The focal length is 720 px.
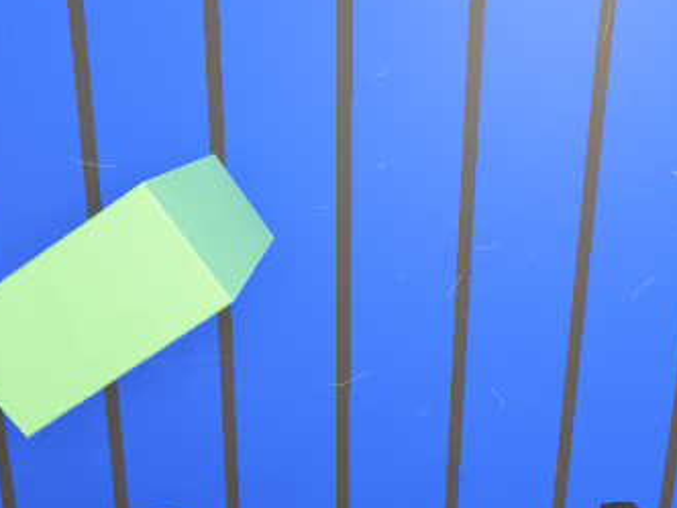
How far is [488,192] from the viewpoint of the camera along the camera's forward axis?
301 mm

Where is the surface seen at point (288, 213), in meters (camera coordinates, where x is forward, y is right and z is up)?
(0.307, -0.020, 0.016)

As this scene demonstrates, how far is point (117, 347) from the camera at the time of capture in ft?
0.713

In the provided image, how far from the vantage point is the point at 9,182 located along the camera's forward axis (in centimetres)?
30.9

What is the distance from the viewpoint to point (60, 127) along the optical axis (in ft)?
0.996

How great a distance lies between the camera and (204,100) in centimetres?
29.9

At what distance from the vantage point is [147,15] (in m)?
0.293

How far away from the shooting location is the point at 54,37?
0.296m

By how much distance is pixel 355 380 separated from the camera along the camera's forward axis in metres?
0.322

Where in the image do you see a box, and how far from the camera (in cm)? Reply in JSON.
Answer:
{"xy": [109, 294], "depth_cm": 21.4}
